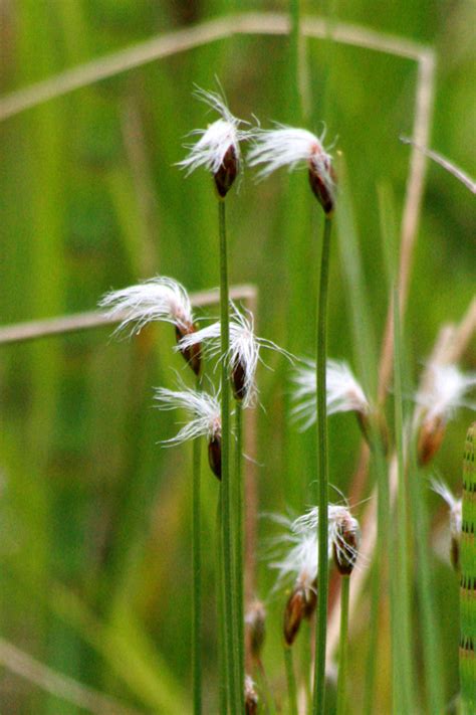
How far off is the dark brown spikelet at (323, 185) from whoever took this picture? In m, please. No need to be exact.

Roughly 0.18 m.

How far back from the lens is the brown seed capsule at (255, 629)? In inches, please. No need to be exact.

Roughly 8 in.

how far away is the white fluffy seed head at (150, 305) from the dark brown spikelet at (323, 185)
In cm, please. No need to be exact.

Roughly 3 cm.

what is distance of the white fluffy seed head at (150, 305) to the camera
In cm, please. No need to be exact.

Roughly 20 cm.

